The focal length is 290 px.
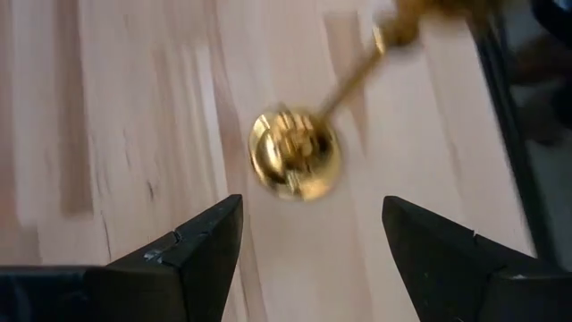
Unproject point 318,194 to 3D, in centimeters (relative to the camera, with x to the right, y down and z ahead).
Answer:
(2.2, 2.3, 21.1)

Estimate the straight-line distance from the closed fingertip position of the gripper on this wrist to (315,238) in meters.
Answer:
0.103

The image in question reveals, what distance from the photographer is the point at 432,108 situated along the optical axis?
23.6 centimetres

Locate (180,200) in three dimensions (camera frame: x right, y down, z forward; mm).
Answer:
(-73, 25, 197)

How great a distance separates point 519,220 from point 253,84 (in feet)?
0.787

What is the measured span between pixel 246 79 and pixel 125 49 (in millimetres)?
88

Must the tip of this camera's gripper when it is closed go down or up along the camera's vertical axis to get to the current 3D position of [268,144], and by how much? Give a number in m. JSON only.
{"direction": "up", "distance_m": 0.032}

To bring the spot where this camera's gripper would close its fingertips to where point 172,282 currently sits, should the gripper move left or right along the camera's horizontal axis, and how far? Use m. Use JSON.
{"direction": "left", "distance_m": 0.032}

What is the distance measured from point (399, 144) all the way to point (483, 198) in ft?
0.270

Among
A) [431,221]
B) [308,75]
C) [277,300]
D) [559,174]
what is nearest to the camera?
[431,221]

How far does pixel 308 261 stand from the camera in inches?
8.01

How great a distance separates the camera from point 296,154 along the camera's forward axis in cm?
20.3

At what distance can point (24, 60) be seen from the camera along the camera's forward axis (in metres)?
0.195

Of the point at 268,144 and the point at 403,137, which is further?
the point at 403,137

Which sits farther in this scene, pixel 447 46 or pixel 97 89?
pixel 447 46

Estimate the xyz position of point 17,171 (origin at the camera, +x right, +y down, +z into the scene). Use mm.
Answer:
(-174, 5, 184)

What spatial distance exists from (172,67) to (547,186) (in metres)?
0.319

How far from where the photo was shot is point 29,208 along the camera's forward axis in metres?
0.182

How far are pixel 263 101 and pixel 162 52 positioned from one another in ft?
0.267

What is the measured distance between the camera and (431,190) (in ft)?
0.740

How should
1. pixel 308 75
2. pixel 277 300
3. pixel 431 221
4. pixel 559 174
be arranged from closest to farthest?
pixel 431 221 → pixel 277 300 → pixel 308 75 → pixel 559 174

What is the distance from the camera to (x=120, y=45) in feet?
0.676

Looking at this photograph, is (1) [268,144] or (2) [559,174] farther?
(2) [559,174]

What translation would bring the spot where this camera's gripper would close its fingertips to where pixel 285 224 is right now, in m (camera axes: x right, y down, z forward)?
(-0.012, 0.024, 0.095)

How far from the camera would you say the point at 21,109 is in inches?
7.49

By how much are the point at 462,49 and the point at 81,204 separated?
0.319 metres

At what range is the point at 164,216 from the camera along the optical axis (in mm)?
194
